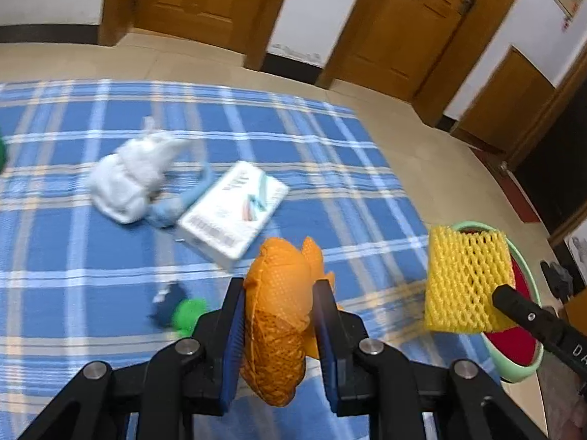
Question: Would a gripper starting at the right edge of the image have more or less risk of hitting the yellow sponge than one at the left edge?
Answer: more

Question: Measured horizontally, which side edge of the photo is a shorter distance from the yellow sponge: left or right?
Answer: right

